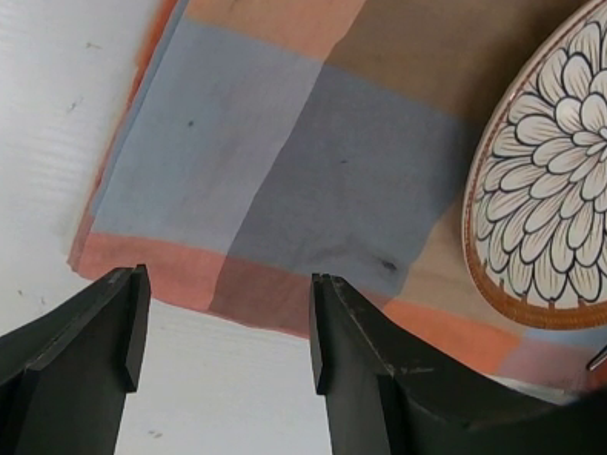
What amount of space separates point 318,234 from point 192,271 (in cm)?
6.5

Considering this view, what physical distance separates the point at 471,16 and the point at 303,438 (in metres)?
0.279

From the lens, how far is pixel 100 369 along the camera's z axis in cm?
11.5

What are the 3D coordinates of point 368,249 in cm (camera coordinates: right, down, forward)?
(3.3, 1.1, 31.9)

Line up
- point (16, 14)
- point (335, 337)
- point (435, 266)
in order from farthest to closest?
point (435, 266) > point (16, 14) > point (335, 337)

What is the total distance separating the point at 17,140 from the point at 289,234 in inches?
5.19

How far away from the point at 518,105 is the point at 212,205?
0.151 m

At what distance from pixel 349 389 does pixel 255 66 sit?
17.1 cm

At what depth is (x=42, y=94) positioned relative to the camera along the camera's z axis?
0.229 metres

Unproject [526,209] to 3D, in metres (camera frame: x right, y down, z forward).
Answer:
(0.119, -0.010, 0.335)

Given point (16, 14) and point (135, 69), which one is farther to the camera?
point (135, 69)

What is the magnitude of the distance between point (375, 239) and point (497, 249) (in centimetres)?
6.7

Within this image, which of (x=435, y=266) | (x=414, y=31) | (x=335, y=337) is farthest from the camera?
(x=435, y=266)

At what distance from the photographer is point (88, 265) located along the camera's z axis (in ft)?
0.878

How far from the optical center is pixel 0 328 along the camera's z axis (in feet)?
0.926

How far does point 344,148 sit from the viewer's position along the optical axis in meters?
0.282

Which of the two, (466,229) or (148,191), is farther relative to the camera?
(466,229)

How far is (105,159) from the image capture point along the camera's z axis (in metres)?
0.252

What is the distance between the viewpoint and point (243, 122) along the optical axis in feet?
0.847

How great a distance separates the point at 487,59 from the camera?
277mm

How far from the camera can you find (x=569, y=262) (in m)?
0.361

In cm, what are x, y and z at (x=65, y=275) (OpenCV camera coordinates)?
(-11.3, 2.3, 27.7)
